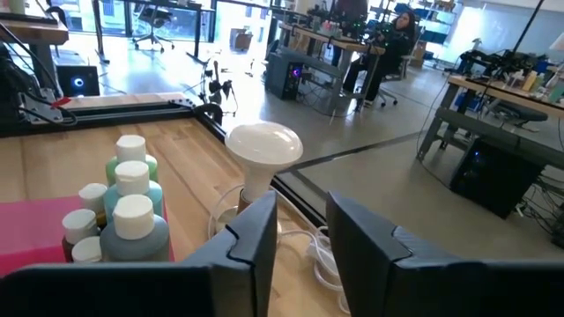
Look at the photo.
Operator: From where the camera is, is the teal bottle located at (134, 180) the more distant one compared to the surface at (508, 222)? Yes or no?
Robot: No.
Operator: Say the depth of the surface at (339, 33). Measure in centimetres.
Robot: 346.7 cm.
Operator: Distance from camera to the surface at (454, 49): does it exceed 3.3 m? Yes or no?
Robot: Yes.
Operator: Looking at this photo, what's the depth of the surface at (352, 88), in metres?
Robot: 3.691 m.
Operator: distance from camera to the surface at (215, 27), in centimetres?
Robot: 474.7 cm.
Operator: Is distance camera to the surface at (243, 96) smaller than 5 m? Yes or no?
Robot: Yes.
